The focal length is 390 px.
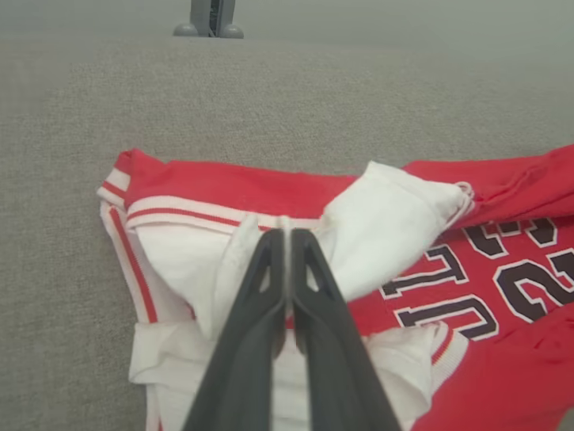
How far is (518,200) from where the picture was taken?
9.33 inches

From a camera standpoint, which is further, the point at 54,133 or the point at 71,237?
the point at 54,133

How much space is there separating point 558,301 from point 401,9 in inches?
25.35

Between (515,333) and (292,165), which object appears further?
(292,165)

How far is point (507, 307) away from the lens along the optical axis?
0.723 ft

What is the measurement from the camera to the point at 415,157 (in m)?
0.293

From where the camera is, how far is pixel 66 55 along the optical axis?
11.65 inches

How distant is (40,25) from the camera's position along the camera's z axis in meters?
0.549

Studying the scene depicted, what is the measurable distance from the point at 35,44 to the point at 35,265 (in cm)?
21.2

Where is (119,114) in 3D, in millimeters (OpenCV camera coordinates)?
(-110, -66, 255)

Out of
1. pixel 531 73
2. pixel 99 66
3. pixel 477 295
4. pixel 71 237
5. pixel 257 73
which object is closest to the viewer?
pixel 71 237

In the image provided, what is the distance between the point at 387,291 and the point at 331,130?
0.136 metres

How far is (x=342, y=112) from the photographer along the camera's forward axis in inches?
12.32

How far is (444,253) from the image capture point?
0.761ft

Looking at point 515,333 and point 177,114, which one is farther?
point 177,114

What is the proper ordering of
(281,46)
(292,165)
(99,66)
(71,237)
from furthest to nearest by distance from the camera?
(281,46)
(99,66)
(292,165)
(71,237)

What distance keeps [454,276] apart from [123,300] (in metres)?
0.179

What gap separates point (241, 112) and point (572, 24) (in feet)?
3.098

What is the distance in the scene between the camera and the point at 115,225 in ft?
0.634

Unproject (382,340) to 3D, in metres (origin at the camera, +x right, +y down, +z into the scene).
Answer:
(0.041, 0.054, 0.166)

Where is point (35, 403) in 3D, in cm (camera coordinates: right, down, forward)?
(-9.6, 7.2, 14.7)

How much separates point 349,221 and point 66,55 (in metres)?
0.276

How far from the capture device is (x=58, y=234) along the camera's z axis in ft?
0.624
